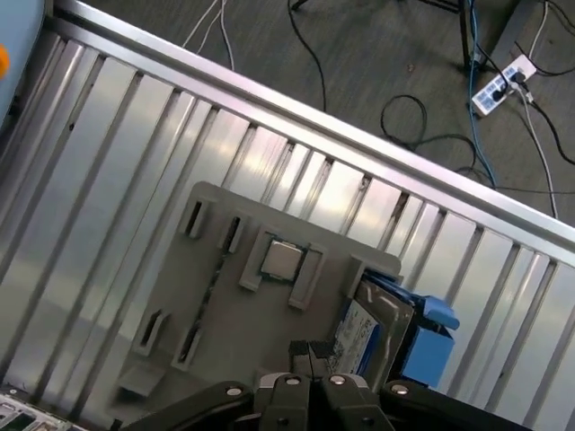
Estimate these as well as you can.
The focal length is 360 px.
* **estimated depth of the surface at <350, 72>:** 1.198 m.
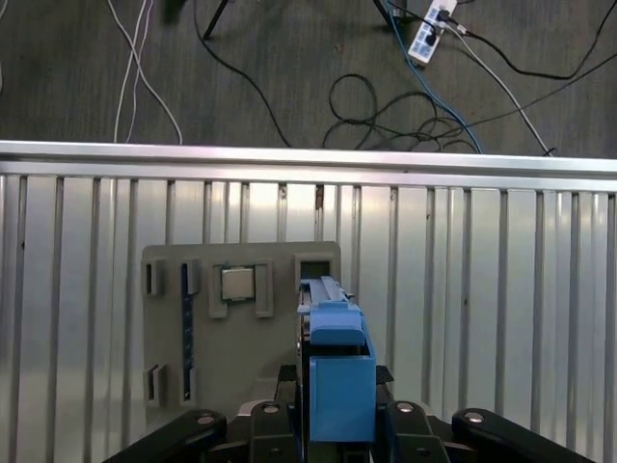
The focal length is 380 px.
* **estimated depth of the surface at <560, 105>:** 1.285 m.
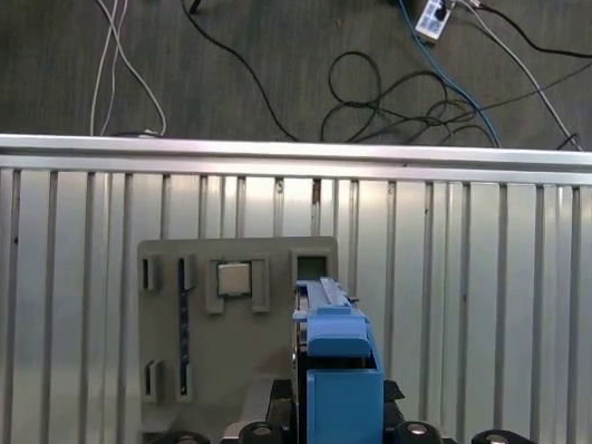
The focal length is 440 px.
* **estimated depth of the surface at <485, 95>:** 1.330 m.
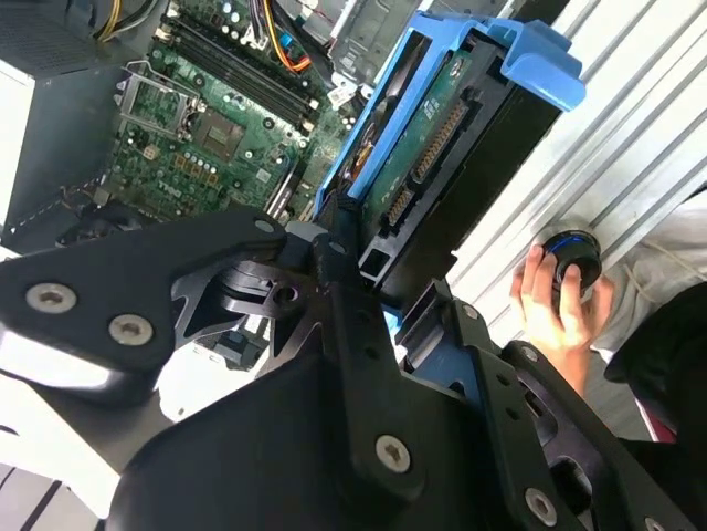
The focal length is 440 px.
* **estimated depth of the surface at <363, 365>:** 0.077 m.
